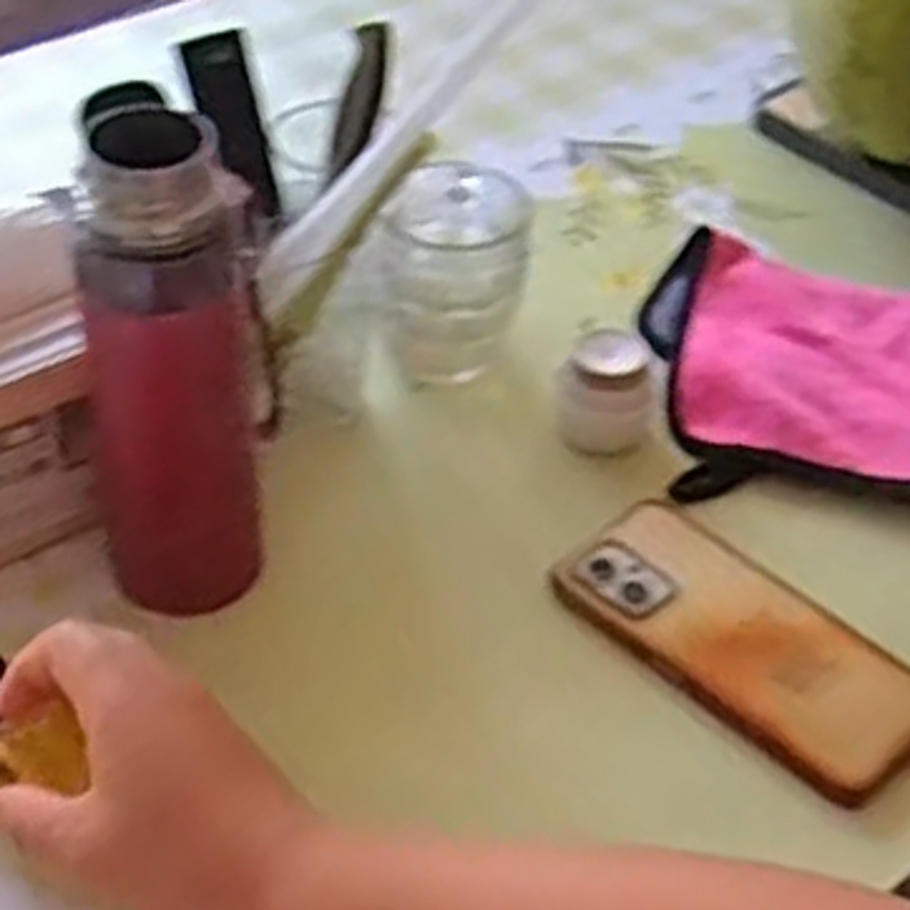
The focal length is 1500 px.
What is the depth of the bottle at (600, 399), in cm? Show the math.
Opposite edges: (605, 328), (605, 455)
Actual size ≈ 6.1 cm
Apparent size = 455 − 328 = 127 px
Depth = focal length × actual size / apparent size = 1500 × 6.1 / 127 = 72.0 cm
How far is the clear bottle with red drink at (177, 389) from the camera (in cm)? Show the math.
Opposite edges: (144, 99), (194, 615)
Actual size ≈ 20.1 cm
Apparent size = √((194 − 144)² + (615 − 99)²) = 518 px
Depth = focal length × actual size / apparent size = 1500 × 20.1 / 518 = 58.2 cm
